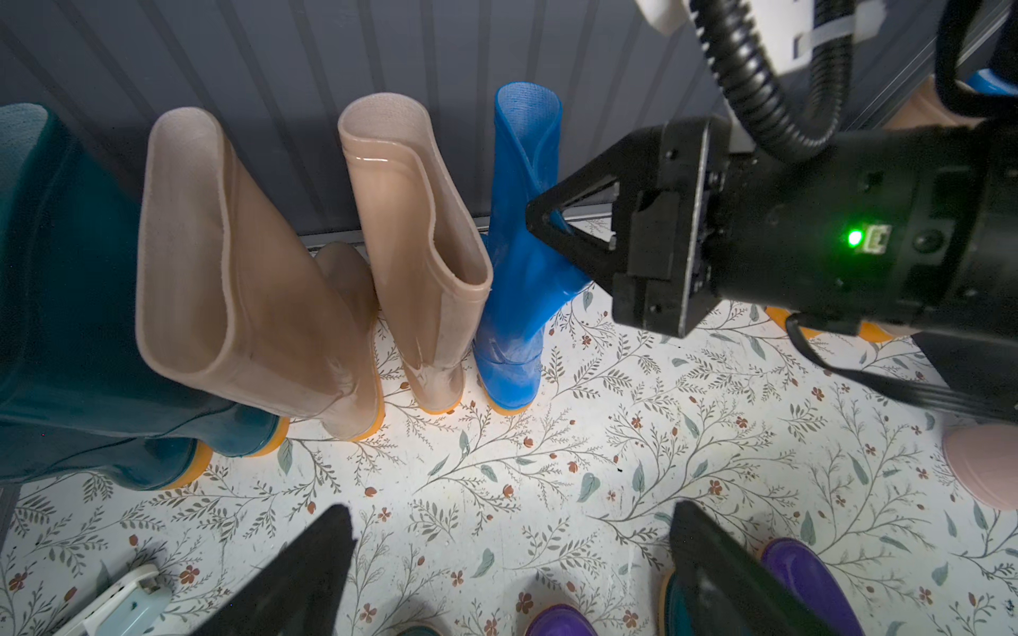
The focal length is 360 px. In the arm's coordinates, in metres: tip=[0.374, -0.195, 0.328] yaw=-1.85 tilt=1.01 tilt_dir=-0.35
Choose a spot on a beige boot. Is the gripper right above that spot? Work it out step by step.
Beige boot: pixel (440, 299)
Spot straight below the gripper: (474, 536)
Gap right in the picture ≈ -0.031 m
Gap up in the picture ≈ 0.105 m
Picture right, in the arm's axes = (cos(yaw), sin(yaw)) = (cos(-1.85), sin(-1.85)) = (-0.276, -0.961)
Picture up, in the arm's axes = (-sin(yaw), cos(yaw)) = (0.961, -0.276)
Move = gap right · picture right + gap up · picture up = -0.031 · (-0.276, -0.961) + 0.105 · (0.961, -0.276) = (0.109, 0.001) m
New position = tip + move = (0.374, -0.195) + (0.109, 0.001) = (0.483, -0.194) m
Length of the move = √(0.109² + 0.001²) = 0.109 m
Lined up (within 0.02 m)? 0.109 ≥ 0.02, so no
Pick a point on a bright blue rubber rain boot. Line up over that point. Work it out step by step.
Bright blue rubber rain boot: pixel (538, 281)
Spot straight below the gripper: (474, 536)
Gap right in the picture ≈ 0.026 m
Gap up in the picture ≈ 0.121 m
Picture right, in the arm's axes = (cos(yaw), sin(yaw)) = (cos(-1.85), sin(-1.85)) = (-0.276, -0.961)
Picture up, in the arm's axes = (-sin(yaw), cos(yaw)) = (0.961, -0.276)
Move = gap right · picture right + gap up · picture up = 0.026 · (-0.276, -0.961) + 0.121 · (0.961, -0.276) = (0.109, -0.058) m
New position = tip + move = (0.374, -0.195) + (0.109, -0.058) = (0.483, -0.253) m
Length of the move = √(0.109² + (-0.058)²) = 0.123 m
Lined up to begin with (within 0.02 m)? 0.123 ≥ 0.02, so no
